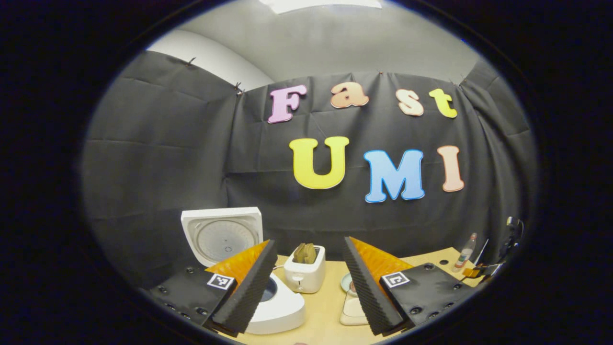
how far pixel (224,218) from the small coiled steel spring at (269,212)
small coiled steel spring not visible
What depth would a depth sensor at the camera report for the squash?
can't see any squash
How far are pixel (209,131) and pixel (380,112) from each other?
1.165 m
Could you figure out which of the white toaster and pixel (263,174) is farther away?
pixel (263,174)
